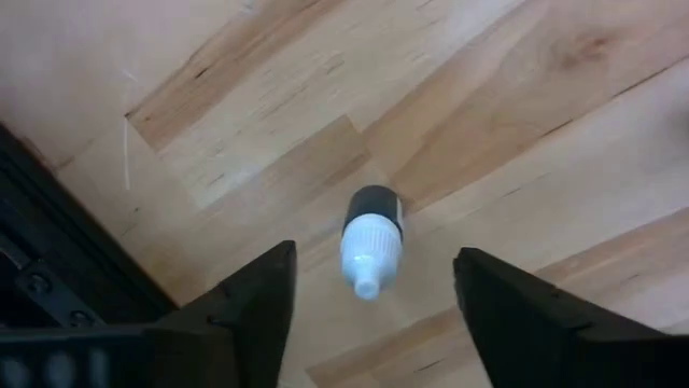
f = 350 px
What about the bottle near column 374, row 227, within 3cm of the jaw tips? yep
